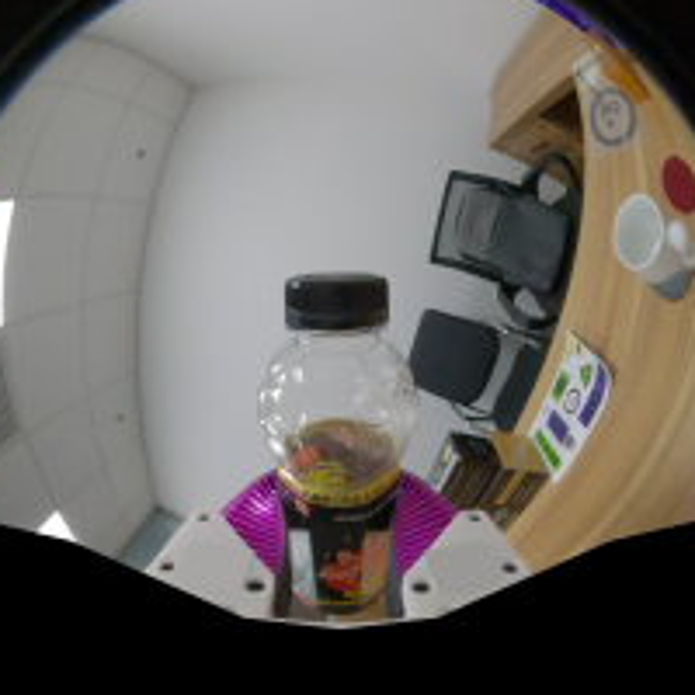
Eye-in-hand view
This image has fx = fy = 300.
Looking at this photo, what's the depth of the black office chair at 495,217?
Approximately 908 mm.
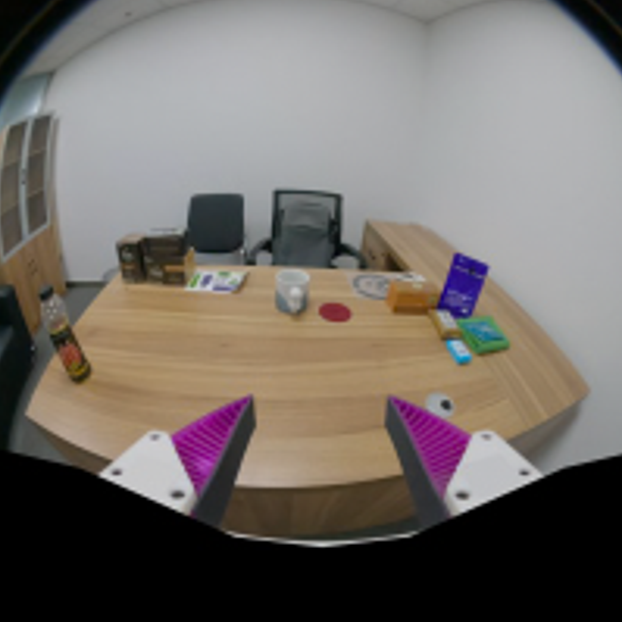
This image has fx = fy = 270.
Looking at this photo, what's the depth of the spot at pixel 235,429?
Approximately 115 mm.
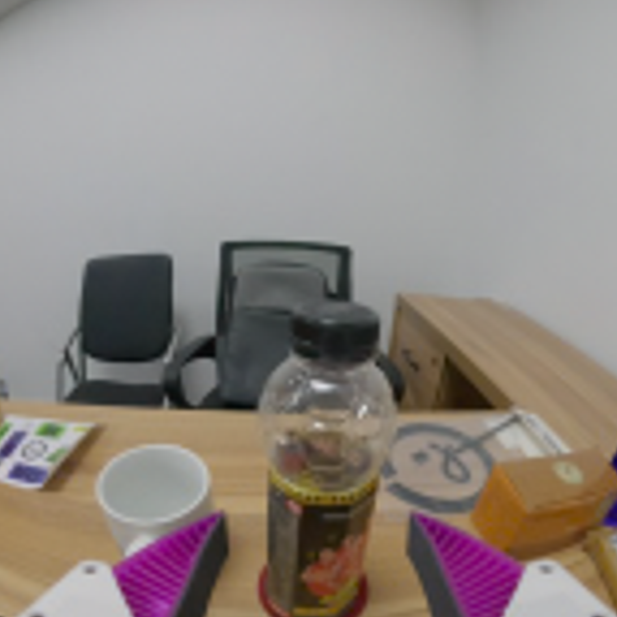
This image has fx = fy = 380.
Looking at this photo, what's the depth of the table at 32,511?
Approximately 267 mm.
